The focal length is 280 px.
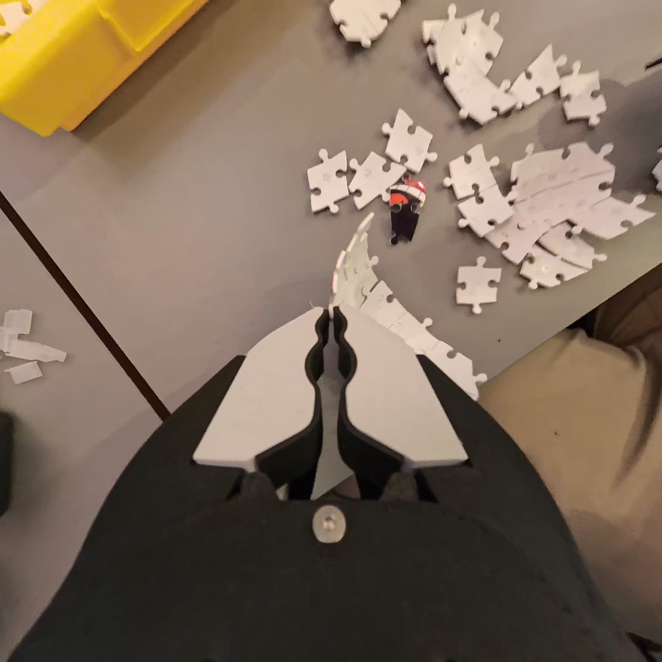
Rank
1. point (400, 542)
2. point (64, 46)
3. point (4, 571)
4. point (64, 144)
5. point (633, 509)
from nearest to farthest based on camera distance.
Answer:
point (400, 542)
point (64, 46)
point (64, 144)
point (4, 571)
point (633, 509)

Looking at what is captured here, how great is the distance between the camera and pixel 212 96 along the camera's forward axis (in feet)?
0.573

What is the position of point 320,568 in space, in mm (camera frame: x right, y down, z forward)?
(-2, 37, 44)

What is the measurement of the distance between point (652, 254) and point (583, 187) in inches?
2.97

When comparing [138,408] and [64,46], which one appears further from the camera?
[138,408]

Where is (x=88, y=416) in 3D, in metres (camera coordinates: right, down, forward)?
(-0.169, 0.059, 0.193)

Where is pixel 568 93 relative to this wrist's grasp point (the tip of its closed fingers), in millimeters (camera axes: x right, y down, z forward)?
(159, -150, 44)

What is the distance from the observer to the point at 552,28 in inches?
7.31

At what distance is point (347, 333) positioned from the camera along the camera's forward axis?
0.105 m

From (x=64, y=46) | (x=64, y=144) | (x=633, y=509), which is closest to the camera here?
(x=64, y=46)

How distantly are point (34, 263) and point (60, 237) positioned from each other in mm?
32

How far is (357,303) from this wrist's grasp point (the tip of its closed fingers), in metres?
0.035

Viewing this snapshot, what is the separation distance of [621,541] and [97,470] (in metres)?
0.403

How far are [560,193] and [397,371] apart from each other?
20.1 cm

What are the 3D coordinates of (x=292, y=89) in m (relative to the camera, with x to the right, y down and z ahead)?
(-0.024, -0.154, 0.178)

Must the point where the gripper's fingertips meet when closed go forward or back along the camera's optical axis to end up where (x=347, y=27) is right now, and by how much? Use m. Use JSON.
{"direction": "forward", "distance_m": 0.027}

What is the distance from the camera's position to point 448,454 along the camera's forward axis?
6.4 cm

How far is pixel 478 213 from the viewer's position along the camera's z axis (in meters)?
0.185

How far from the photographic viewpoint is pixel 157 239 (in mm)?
178

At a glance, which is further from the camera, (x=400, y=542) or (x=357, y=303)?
(x=357, y=303)

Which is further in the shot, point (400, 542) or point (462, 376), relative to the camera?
point (462, 376)

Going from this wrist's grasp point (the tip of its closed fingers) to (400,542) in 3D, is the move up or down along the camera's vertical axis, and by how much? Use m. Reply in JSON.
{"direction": "down", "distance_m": 0.046}

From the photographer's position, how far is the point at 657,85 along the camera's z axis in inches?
7.59

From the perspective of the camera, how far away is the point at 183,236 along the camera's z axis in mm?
179

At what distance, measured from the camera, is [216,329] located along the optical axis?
185 mm

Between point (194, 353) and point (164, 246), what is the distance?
0.072 meters

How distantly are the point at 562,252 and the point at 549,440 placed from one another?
0.158 m
